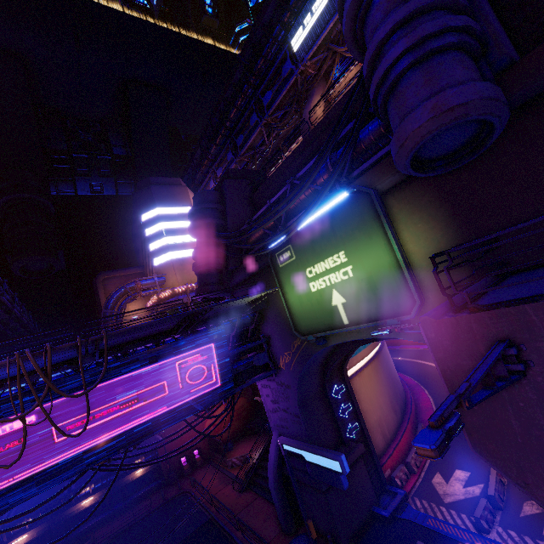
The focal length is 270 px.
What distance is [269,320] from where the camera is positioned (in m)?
19.1

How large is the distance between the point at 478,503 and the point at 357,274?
51.7ft

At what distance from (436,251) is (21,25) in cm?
7118

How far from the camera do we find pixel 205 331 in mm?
15547

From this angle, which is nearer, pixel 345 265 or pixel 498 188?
pixel 498 188

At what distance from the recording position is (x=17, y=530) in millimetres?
25047

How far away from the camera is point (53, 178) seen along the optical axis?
57344mm

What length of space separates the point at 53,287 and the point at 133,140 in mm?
35805

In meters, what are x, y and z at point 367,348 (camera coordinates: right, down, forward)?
(8.55, 6.88, 24.31)

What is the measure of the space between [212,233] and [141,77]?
195 feet

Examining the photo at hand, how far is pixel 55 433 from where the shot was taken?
1141 centimetres

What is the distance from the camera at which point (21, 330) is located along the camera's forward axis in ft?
123

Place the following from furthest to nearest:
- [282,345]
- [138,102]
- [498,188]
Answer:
[138,102], [282,345], [498,188]

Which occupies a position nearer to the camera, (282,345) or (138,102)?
(282,345)

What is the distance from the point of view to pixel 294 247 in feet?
48.7

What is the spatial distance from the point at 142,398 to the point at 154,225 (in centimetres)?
3493

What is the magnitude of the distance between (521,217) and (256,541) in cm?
2381

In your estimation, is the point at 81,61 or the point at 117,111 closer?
the point at 81,61

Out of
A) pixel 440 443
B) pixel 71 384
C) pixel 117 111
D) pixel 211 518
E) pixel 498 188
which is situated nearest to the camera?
pixel 440 443

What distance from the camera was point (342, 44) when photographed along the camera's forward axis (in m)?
29.2

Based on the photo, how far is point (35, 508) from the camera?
1114 cm

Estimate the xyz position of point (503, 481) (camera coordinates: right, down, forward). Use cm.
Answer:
(1454, 1316, 1708)

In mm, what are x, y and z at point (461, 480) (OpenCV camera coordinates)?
(12910, 14181, 18484)
